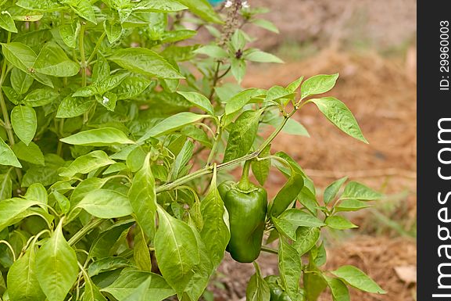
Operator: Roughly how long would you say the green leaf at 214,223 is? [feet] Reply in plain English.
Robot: 0.4 feet, roughly.
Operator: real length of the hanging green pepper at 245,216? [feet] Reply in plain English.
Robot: Looks like 0.4 feet.
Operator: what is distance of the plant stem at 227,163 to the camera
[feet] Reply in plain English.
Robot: Looks like 4.1 feet.
